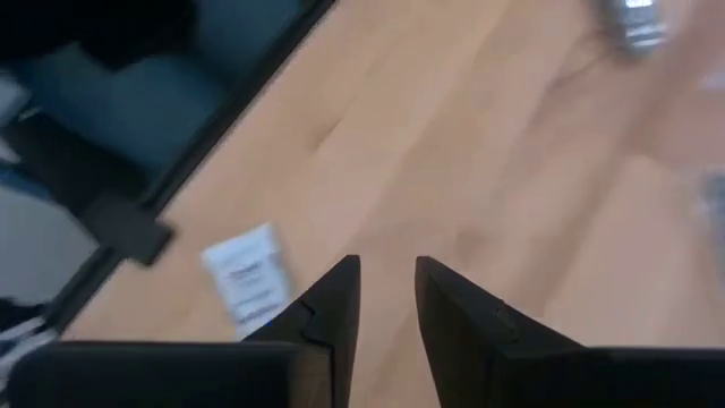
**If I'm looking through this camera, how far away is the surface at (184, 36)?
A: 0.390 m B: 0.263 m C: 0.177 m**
B

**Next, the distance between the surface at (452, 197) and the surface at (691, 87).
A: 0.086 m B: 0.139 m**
B

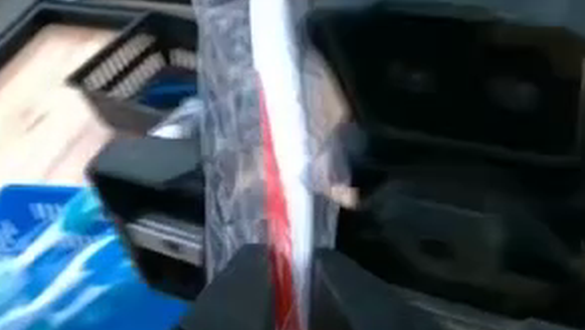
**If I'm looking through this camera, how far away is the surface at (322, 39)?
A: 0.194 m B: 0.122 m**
B

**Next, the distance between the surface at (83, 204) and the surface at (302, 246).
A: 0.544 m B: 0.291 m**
B

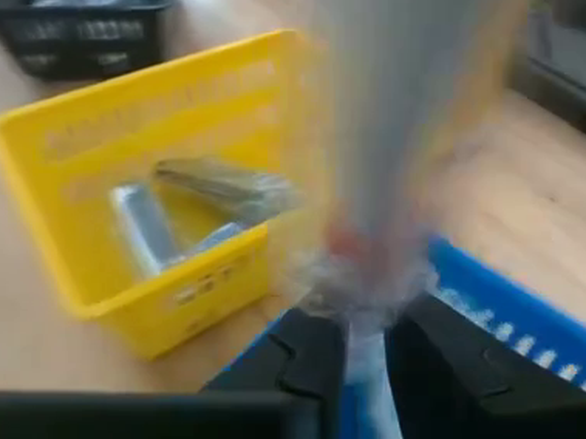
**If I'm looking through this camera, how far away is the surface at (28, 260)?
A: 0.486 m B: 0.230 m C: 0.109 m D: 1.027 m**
B

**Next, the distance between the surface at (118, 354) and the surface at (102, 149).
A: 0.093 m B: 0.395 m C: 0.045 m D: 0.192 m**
A

